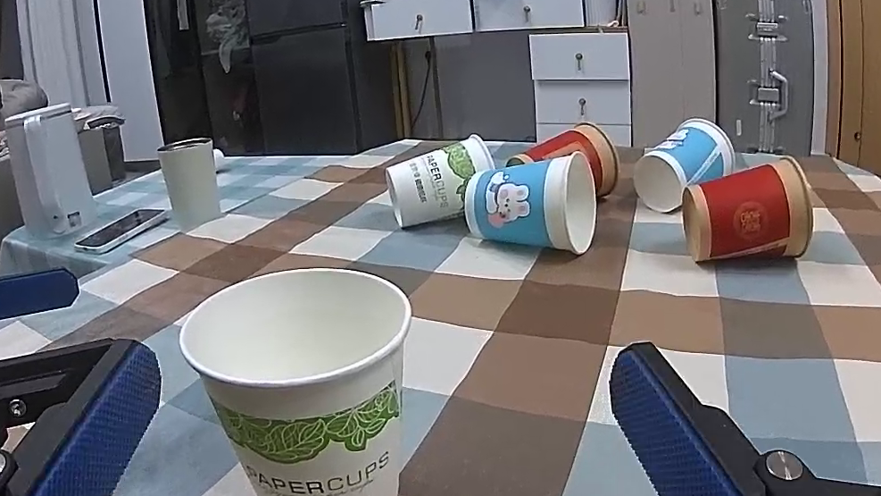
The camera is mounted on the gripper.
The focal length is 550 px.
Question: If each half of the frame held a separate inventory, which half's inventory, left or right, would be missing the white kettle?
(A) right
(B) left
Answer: A

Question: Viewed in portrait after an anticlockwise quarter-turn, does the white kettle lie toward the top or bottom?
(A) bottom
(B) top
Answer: A

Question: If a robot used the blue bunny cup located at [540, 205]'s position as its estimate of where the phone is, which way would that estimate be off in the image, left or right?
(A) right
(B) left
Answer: A

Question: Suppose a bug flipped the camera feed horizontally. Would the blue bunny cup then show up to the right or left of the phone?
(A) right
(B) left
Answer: B

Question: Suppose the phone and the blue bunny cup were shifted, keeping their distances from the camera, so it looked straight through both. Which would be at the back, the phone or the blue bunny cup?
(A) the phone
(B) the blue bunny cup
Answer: A

